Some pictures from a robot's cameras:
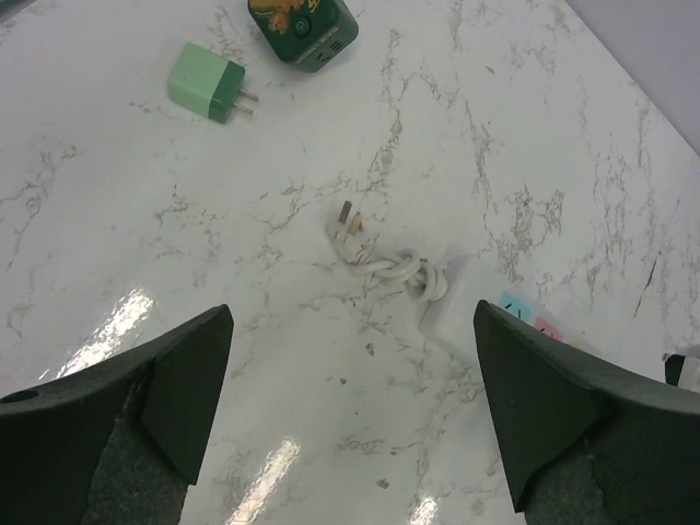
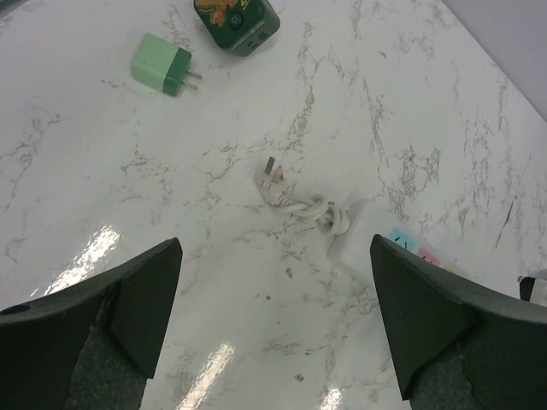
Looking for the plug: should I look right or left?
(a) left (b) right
(a)
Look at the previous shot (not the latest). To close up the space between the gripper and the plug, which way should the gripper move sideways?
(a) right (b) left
(b)
